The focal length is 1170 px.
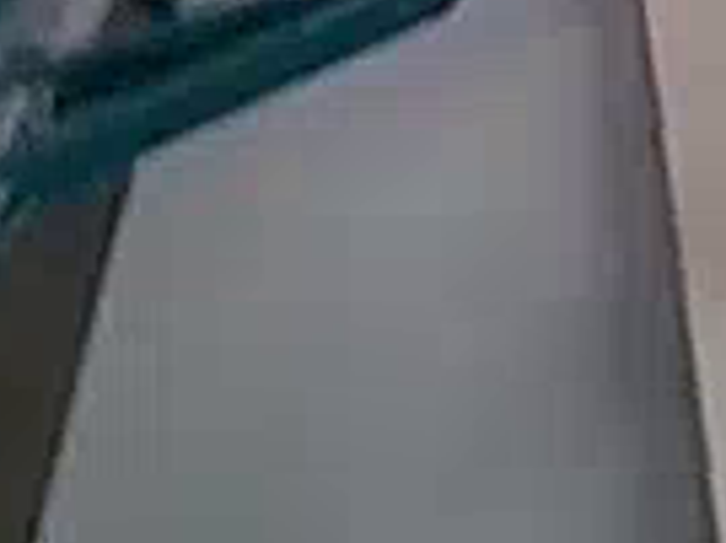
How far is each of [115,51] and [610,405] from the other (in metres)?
0.172

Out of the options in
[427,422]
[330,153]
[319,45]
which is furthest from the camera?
[330,153]

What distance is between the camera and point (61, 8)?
1.012ft

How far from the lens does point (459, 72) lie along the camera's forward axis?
0.483m

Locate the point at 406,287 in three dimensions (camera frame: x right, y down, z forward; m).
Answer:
(0.017, 0.006, 0.430)

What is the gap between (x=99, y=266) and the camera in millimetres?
537

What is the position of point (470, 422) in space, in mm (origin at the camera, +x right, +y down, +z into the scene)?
(35, 48, 380)

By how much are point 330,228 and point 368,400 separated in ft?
0.291

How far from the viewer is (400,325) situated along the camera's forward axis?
0.422m

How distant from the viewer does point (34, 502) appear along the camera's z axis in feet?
1.542

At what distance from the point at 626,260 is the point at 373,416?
9.9 cm

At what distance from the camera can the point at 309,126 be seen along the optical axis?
52.0cm

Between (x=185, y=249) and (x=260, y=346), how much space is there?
0.255 feet

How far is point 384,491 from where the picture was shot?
1.264ft

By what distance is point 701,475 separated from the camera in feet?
1.050

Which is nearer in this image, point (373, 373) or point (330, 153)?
point (373, 373)

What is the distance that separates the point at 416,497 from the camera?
377 millimetres

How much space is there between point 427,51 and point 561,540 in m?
0.241

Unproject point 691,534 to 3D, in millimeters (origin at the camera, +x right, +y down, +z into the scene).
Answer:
(89, 73, 314)

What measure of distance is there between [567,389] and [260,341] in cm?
13.7

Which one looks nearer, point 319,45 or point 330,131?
point 319,45

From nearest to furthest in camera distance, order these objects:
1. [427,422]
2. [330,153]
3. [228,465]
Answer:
[427,422] < [228,465] < [330,153]

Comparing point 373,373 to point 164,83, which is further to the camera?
point 373,373
